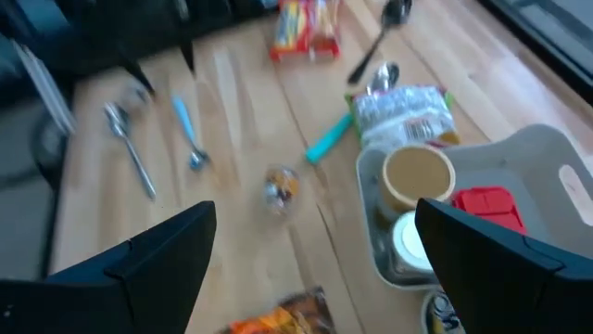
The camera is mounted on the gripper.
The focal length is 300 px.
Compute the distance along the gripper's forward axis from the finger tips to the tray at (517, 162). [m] The approach-axis offset between the TCP and the tray at (517, 162) is 0.213 m.
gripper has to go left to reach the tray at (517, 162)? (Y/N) N
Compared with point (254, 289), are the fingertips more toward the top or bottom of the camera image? The fingertips are closer to the top edge than point (254, 289).
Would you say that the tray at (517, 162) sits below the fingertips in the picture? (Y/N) N.
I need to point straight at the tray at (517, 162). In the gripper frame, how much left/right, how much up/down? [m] To center the tray at (517, 162) on the tool axis, the gripper moves 0.236 m to the right and 0.058 m down.
